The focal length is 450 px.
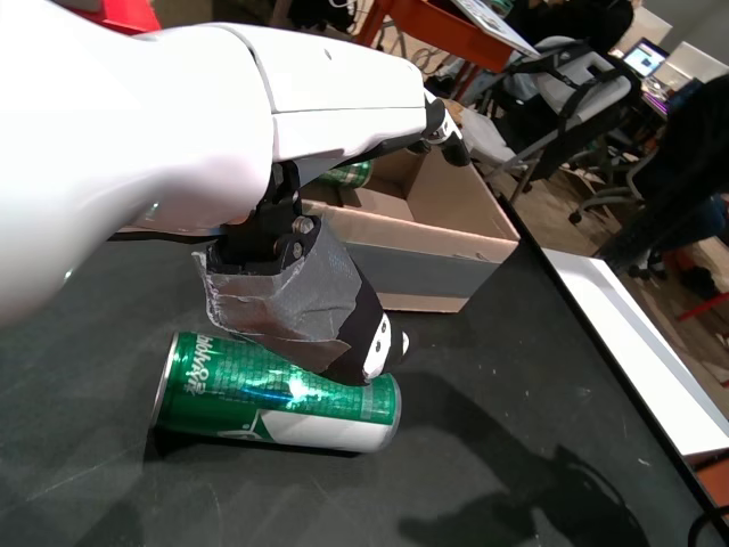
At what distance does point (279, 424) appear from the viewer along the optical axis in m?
0.244

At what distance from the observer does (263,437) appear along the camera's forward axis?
0.246 m

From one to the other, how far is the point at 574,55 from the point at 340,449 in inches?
77.81

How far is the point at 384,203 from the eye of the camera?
21.01 inches

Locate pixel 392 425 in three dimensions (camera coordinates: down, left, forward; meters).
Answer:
(0.092, -0.012, 0.271)

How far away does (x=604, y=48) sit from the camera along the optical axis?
1.841 meters

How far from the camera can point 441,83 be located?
1.582 m

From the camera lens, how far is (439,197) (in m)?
0.497

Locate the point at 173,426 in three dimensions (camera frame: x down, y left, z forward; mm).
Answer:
(78, 101, 228)

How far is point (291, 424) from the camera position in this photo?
247 mm

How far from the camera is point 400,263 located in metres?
0.348

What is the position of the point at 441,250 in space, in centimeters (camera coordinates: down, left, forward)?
(-1.8, -5.3, 35.1)

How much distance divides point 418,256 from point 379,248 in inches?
1.45

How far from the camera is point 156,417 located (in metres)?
0.223
